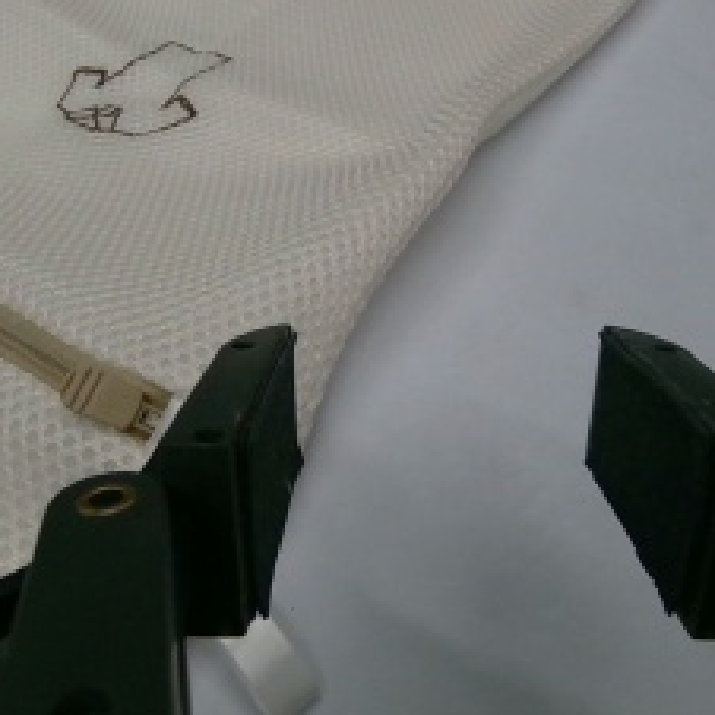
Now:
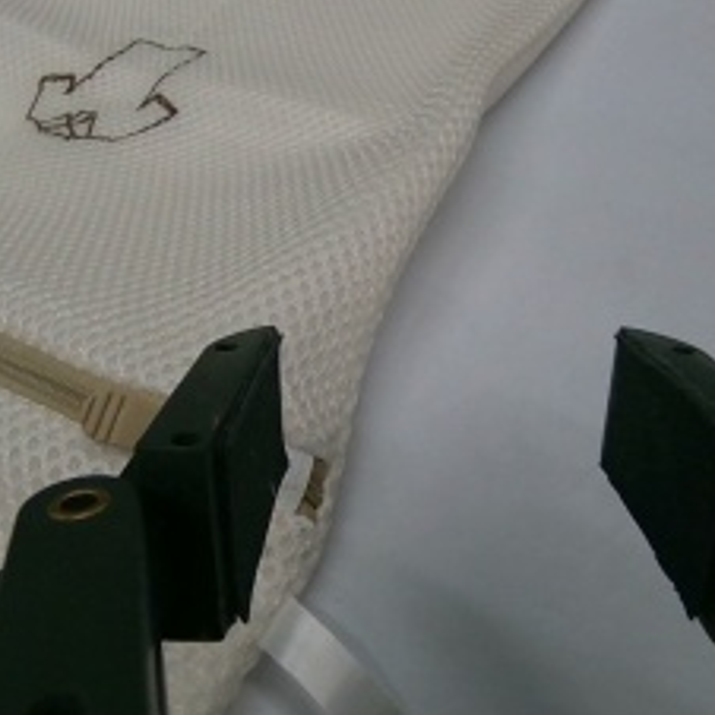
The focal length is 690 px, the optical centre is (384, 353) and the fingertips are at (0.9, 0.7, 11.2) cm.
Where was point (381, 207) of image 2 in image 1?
[366, 222]
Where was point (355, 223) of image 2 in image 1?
[340, 234]
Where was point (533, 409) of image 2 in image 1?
[496, 417]
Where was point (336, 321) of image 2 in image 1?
[308, 324]
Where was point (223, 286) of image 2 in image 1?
[208, 282]
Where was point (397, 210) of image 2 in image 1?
[380, 226]
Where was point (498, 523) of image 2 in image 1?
[453, 528]
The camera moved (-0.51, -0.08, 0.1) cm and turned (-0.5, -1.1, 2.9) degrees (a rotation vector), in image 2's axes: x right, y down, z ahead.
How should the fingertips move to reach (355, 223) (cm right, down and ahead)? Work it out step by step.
In image 1: (340, 234)
Lens distortion: small
Without the rotation = (340, 234) rotated by (0.5, 1.1, -2.9) degrees = (347, 230)
Shift in x = 347 - 355 = -8 px, too small to triangulate
Depth ≈ 17.8 cm
Right of the camera = (x - centre x) * depth / focal length = (355 - 384) * 17.8 / 690 = -0.7 cm
Down from the camera = (y - centre y) * depth / focal length = (223 - 353) * 17.8 / 690 = -3.4 cm
Offset = (right, down, depth) - fingertips = (-0.7, -3.4, 17.8) - (0.9, 0.7, 11.2) = (-1.6, -4.1, 6.6) cm
Would closing now pinch that exact spot? no
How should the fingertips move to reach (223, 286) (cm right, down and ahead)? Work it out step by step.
In image 1: (208, 282)
Lens distortion: small
Without the rotation = (208, 282) rotated by (0.5, 1.1, -2.9) degrees = (218, 285)
Shift in x = 218 - 223 = -5 px, too small to triangulate
Depth ≈ 17.6 cm
Right of the camera = (x - centre x) * depth / focal length = (223 - 384) * 17.6 / 690 = -4.1 cm
Down from the camera = (y - centre y) * depth / focal length = (286 - 353) * 17.6 / 690 = -1.7 cm
Offset = (right, down, depth) - fingertips = (-4.1, -1.7, 17.6) - (0.9, 0.7, 11.2) = (-5.0, -2.4, 6.4) cm
Would closing now pinch that exact spot? no
